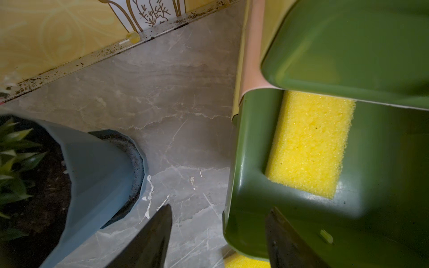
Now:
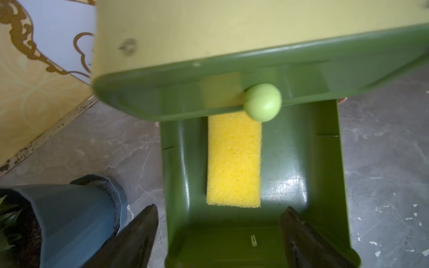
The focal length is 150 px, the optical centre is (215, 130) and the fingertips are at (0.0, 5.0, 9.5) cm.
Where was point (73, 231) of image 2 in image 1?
[99, 193]
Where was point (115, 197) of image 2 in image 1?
[135, 163]
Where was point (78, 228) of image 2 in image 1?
[104, 190]
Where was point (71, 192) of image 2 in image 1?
[96, 144]
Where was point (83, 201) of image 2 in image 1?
[108, 159]
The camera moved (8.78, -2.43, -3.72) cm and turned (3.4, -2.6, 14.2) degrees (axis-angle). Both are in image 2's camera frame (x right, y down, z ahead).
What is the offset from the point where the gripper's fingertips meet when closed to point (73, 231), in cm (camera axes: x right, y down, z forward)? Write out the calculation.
Match in image 1: (99, 193)
Lens distortion: small
Without the rotation = (99, 193) rotated by (-3.4, 2.6, -14.2) degrees = (126, 228)
Parallax in x = 126 − 73 = 53 px
Pixels from centre = 126 − 215 = -89 px
Depth = (focal length × move right − pixels from centre × move ahead) ÷ parallax = (150 × 8.78 − (-89) × (-3.72)) ÷ 53 = (1317 − 331.08) ÷ 53 = 985.92 ÷ 53 = 18.6 cm
Right of the camera ≈ -17.8 cm
Down from the camera ≈ 11.7 cm
Offset = (right, down, depth) − fingertips = (-17.8, 11.7, 18.6) − (0.0, 5.0, 9.5) = (-17.8, 6.7, 9.1) cm
Is that point where the fingertips would close? no
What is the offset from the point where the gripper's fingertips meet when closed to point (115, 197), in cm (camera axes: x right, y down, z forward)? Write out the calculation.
Match in image 1: (135, 163)
Lens distortion: small
Without the rotation = (135, 163) rotated by (-3.4, 2.6, -14.2) degrees = (154, 189)
Parallax in x = 154 − 115 = 39 px
Pixels from centre = 154 − 215 = -61 px
Depth = (focal length × move right − pixels from centre × move ahead) ÷ parallax = (150 × 8.78 − (-61) × (-3.72)) ÷ 39 = (1317 − 226.92) ÷ 39 = 1090.08 ÷ 39 = 28.0 cm
Right of the camera ≈ -18.9 cm
Down from the camera ≈ 11.8 cm
Offset = (right, down, depth) − fingertips = (-18.9, 11.8, 28.0) − (0.0, 5.0, 9.5) = (-18.9, 6.8, 18.5) cm
Is that point where the fingertips would close? no
